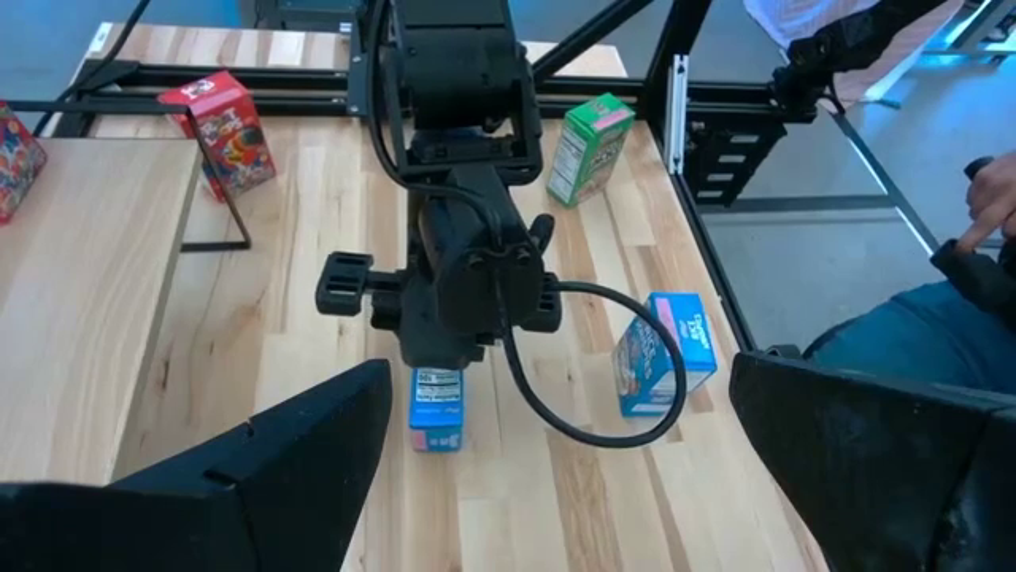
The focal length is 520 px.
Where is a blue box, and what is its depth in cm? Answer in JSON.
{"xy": [438, 383], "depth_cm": 42.8}
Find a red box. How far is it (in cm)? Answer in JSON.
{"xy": [219, 102], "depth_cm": 49.6}
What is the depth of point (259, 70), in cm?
68.3
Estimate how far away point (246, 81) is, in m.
0.677
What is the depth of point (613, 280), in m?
0.607
